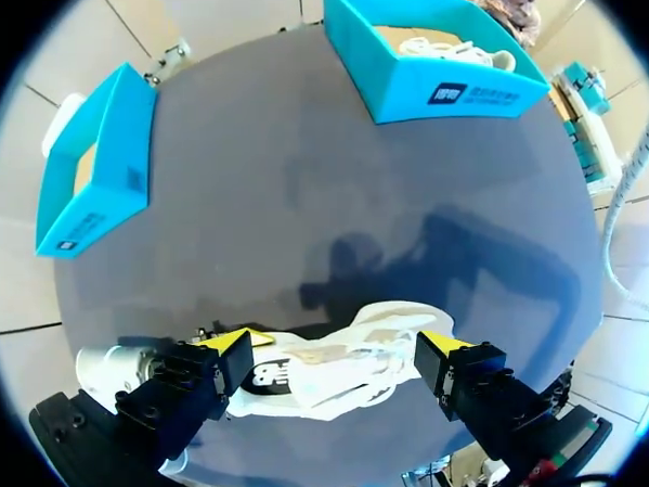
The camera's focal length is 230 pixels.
i need the depth for the point at column 500, row 329
approx. 28.3 centimeters
Distance of the point at column 417, row 120 from the lens?
approx. 31.5 centimeters
camera to the point at column 313, row 392 distance pls
approx. 19.4 centimeters
If you measured from the camera, would the point at column 205, row 368 or the point at column 263, row 253 be closer?
the point at column 205, row 368
Can you tell how far the point at column 453, row 192 is from the camera?
approx. 30.4 centimeters
Roughly how far is the point at column 205, row 368 from the point at column 271, row 87 in the actual scene?
approx. 41.7 centimeters
Camera distance of the point at column 271, row 87?
approx. 32.6 centimeters
In the actual world, the point at column 263, row 253 is how far from the point at column 313, row 392?
approx. 18.7 centimeters
